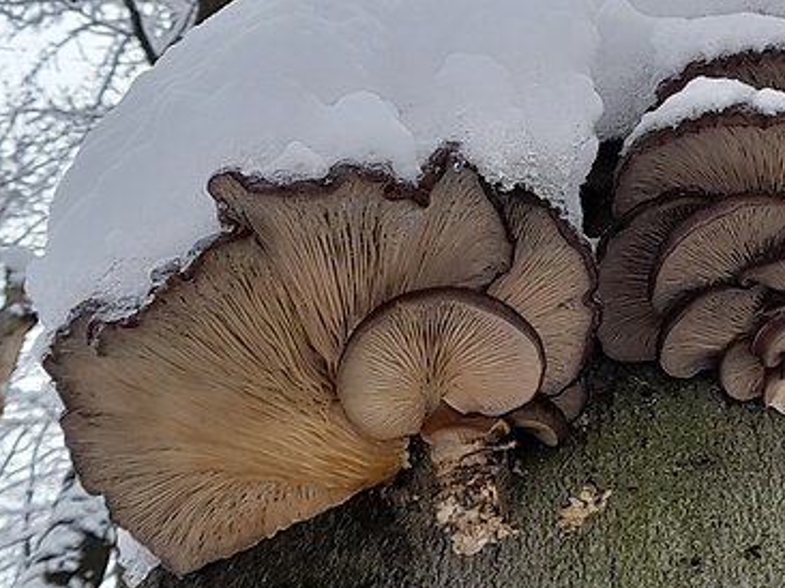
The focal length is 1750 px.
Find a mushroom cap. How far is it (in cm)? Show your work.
Pixel: (264, 355)
Edges: (106, 501), (470, 170)
Size in the image = √((470 − 106)² + (501 − 170)²) = 492 px
Real size ≈ 14.0 cm
Depth = focal length × real size ÷ size in the image = 1750 × 14.0 ÷ 492 = 49.8 cm
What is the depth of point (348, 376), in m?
0.496
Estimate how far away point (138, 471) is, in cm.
52.1
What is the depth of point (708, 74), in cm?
51.5
